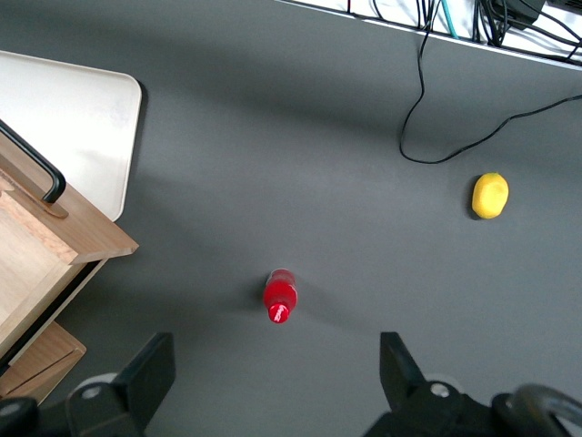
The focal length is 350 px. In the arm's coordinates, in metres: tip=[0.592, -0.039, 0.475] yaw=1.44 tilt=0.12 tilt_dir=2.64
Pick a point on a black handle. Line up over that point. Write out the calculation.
Black handle: pixel (59, 184)
Going straight down, the gripper lands at: (280, 242)
Offset right in the image ≈ -0.232 m
Offset up in the image ≈ 0.091 m
Image right, in the arm's axes = (cos(yaw), sin(yaw)) = (cos(1.44), sin(1.44)) = (0.130, 0.991)
Image up, in the arm's axes = (-sin(yaw), cos(yaw)) = (-0.991, 0.130)
Move = offset right × image right + offset up × image up = -0.232 × (0.130, 0.991) + 0.091 × (-0.991, 0.130) = (-0.120, -0.218) m
Target = tip + move = (0.592, -0.039) + (-0.120, -0.218) = (0.472, -0.257) m
Distance to move = √((-0.120)² + (-0.218)²) = 0.249 m
Lined up before the move (within 0.02 m)? 0.249 ≥ 0.02, so no
